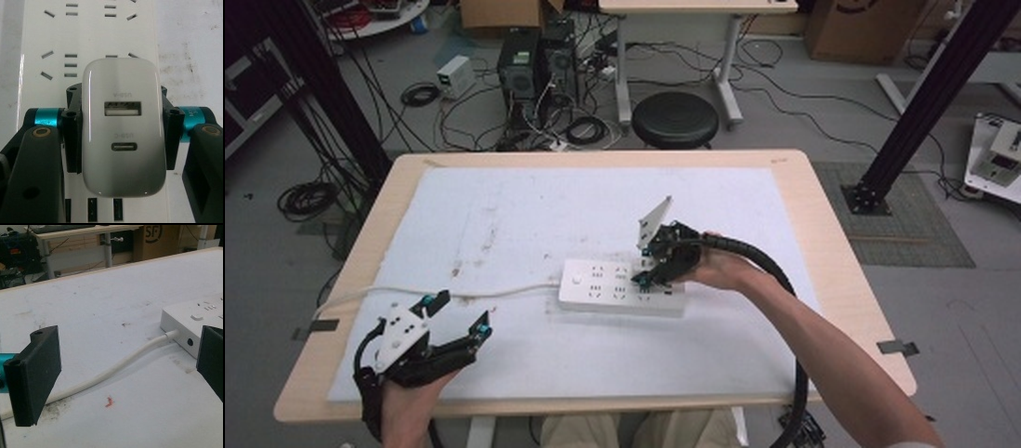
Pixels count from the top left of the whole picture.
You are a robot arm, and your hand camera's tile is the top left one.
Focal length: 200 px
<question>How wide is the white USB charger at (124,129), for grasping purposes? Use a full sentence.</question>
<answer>The width of the white USB charger at (124,129) is 3.4 cm.</answer>
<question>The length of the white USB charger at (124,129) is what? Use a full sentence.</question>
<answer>The true length of the white USB charger at (124,129), not its pixel size, is 6.0 cm.</answer>
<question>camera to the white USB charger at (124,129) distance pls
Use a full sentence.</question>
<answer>By my estimate, the white USB charger at (124,129) is 8.5 cm from the camera.</answer>
